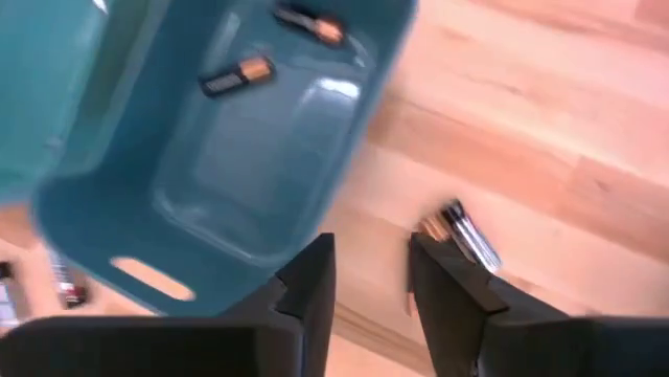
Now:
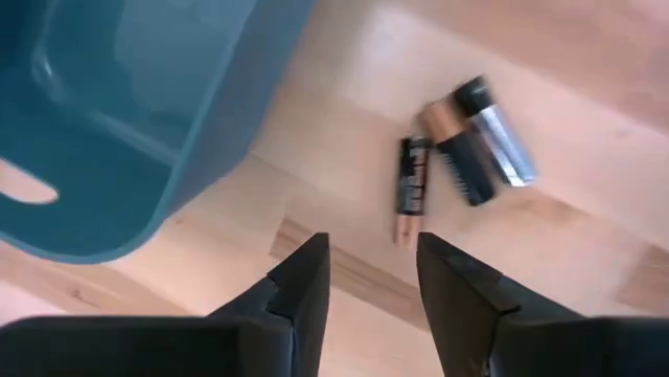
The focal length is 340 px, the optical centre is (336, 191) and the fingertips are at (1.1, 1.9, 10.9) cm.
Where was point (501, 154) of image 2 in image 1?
[476, 249]
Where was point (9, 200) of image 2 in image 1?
[166, 296]
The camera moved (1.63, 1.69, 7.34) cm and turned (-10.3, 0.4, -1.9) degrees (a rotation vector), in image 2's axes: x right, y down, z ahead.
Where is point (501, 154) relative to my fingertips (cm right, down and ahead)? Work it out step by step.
Match in image 1: (476, 249)
Lens distortion: small
Without the rotation = (476, 249) rotated by (10.3, -0.4, 1.9) degrees = (470, 192)
Shift in y = 192 - 154 = 38 px
Pixels from centre = 192 - 191 = 1 px
Depth = (focal length * move down - pixels from centre * move ahead) / shift = (340 * 1.69 - 1 * 7.34) / 38 = (574.6 - 7.34) / 38 = 567.26 / 38 = 14.9 cm
Right of the camera = (x - centre x) * depth / focal length = (501 - 336) * 14.9 / 340 = 7.2 cm
Down from the camera = (y - centre y) * depth / focal length = (154 - 191) * 14.9 / 340 = -1.6 cm
Offset = (right, down, depth) - fingertips = (7.2, -1.6, 14.9) - (1.1, 1.9, 10.9) = (6.1, -3.5, 4.0) cm
Would the fingertips close on that exact spot? no
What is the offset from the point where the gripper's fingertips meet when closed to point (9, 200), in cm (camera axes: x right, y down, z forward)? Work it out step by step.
Match in image 1: (166, 296)
Lens distortion: small
Without the rotation = (166, 296) rotated by (10.3, -0.4, 1.9) degrees = (167, 227)
Shift in x = 167 - 9 = 158 px
Pixels from centre = 167 - 336 = -169 px
Depth = (focal length * move right - pixels from centre * move ahead) / shift = (340 * 1.63 - (-169) * 7.34) / 158 = (554.2 - (-1240.46)) / 158 = 1794.66 / 158 = 11.4 cm
Right of the camera = (x - centre x) * depth / focal length = (9 - 336) * 11.4 / 340 = -11.0 cm
Down from the camera = (y - centre y) * depth / focal length = (200 - 191) * 11.4 / 340 = 0.3 cm
Offset = (right, down, depth) - fingertips = (-11.0, 0.3, 11.4) - (1.1, 1.9, 10.9) = (-12.1, -1.6, 0.5) cm
Would the fingertips close on that exact spot? no
